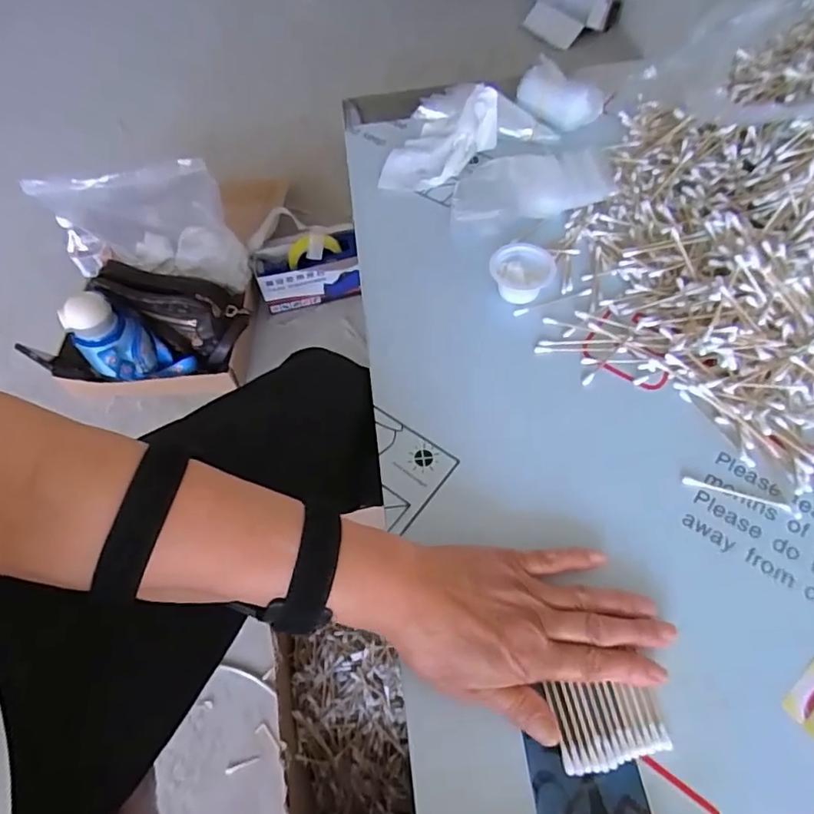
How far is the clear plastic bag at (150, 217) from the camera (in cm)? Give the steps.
Edges: (20, 185), (246, 287)
True span ~ 42.6 cm
Span in pixels = sqrt((246 - 20)**2 + (287 - 185)**2) = 248 px
Focal length ~ 550 px
Distance = focal length * true span / span in pixels = 550 * 42.6 / 248 = 94.5 cm
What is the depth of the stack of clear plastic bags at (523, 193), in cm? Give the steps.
Edges: (451, 210), (608, 161)
True span ~ 16.0 cm
Span in pixels = sqrt((608 - 451)**2 + (210 - 161)**2) = 164 px
Distance = focal length * true span / span in pixels = 550 * 16.0 / 164 = 53.7 cm
